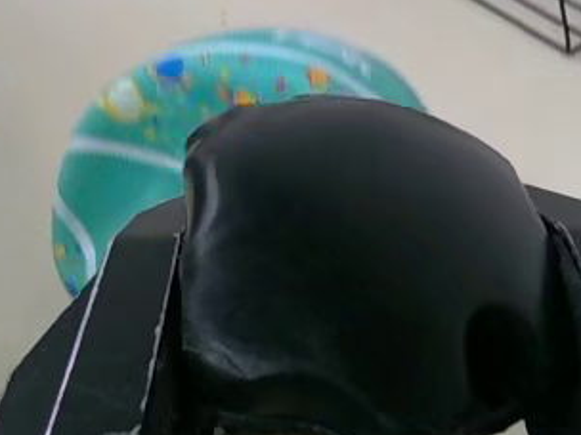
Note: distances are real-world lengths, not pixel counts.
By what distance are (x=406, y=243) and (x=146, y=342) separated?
0.078ft

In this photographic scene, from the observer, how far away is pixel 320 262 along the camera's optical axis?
64mm

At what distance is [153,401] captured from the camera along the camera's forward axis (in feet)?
0.20

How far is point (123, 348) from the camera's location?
6.2 centimetres

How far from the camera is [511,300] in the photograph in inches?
2.64

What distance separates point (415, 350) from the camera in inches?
2.45

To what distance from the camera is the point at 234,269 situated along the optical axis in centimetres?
6.5

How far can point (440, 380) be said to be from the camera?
2.44 inches

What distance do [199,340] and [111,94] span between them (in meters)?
0.28

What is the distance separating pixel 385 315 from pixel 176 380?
0.063ft

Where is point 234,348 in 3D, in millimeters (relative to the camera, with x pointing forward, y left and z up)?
(62, 5, -11)

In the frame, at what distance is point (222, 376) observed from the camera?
2.46 inches

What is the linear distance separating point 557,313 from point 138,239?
0.04 m

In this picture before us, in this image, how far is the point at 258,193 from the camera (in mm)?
68

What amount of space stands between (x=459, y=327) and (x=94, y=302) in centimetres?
3.2

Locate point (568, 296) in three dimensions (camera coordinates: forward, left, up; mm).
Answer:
(72, -26, -8)

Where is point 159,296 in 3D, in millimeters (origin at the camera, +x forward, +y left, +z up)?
(66, 12, -7)
